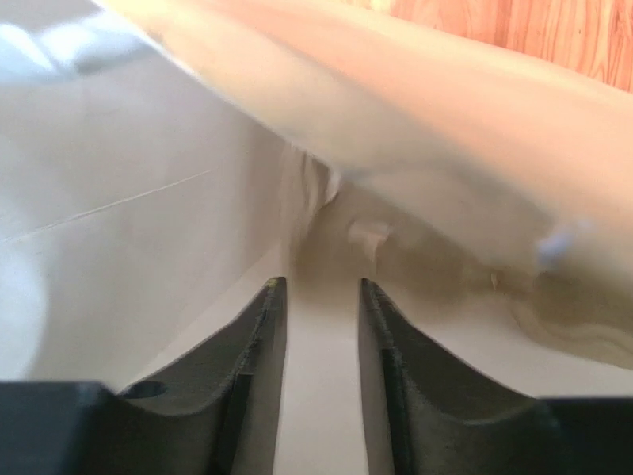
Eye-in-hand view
pixel x=398, y=455 distance from lens (mm): 69
pixel x=149, y=415 distance from lens (mm): 42
pixel x=247, y=343 distance from lens (mm): 95
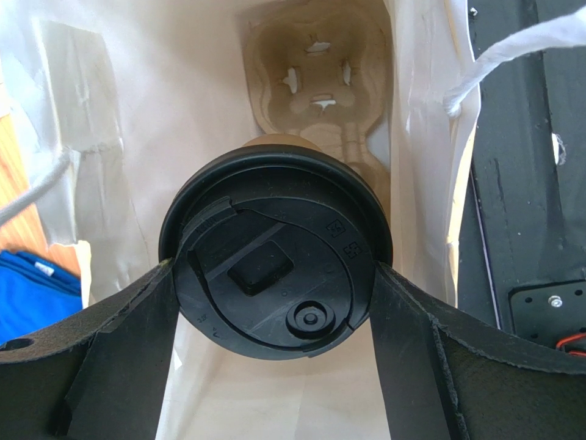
pixel x=355, y=110 distance from lens (mm): 326
pixel x=13, y=246 distance from lens (mm): 481
pixel x=173, y=225 distance from lens (mm): 139
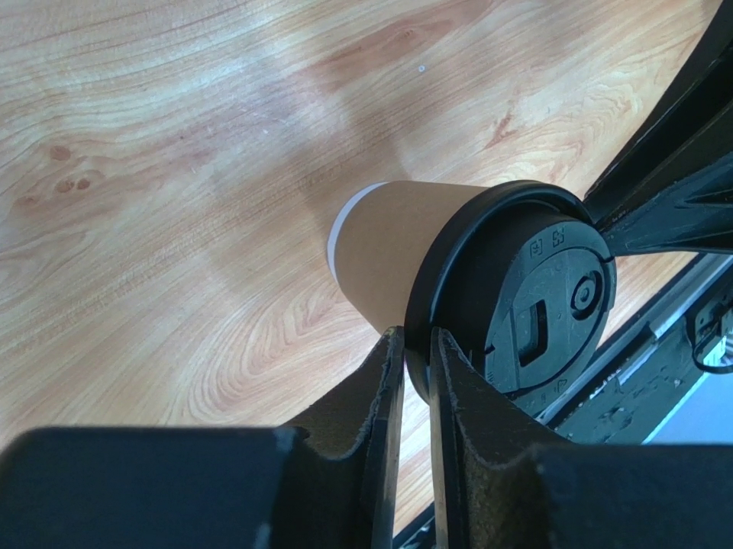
pixel x=480, y=338 distance from lens (mm): 140
pixel x=475, y=136 distance from lens (mm): 253
pixel x=647, y=173 distance from lens (mm): 159
